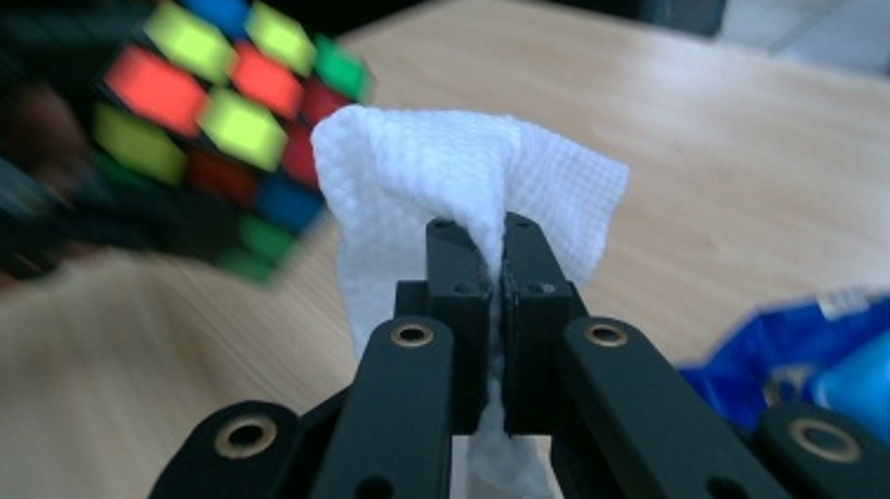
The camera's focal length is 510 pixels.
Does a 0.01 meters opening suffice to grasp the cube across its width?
No.
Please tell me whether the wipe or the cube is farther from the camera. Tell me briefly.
Of the wipe and the cube, the one sitting further away is the cube.
